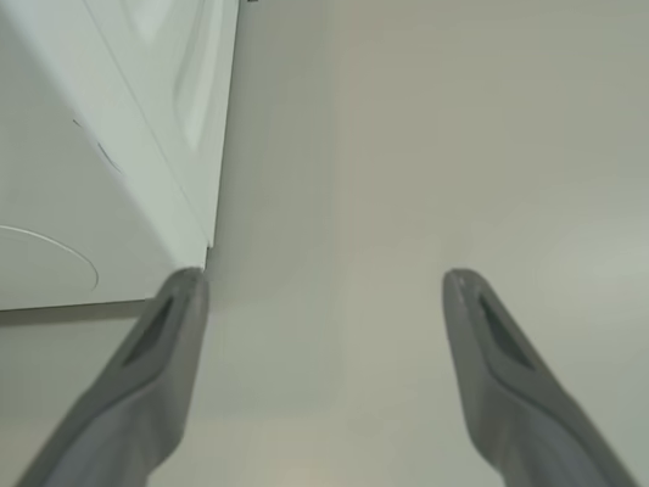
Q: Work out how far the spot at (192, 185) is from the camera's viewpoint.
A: 0.426 metres
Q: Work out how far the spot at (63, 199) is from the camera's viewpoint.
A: 0.315 metres
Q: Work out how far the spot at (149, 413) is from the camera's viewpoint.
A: 0.082 metres
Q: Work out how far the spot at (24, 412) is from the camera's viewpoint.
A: 0.413 metres
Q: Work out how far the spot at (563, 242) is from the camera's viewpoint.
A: 0.444 metres
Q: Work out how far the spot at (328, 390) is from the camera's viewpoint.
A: 0.398 metres
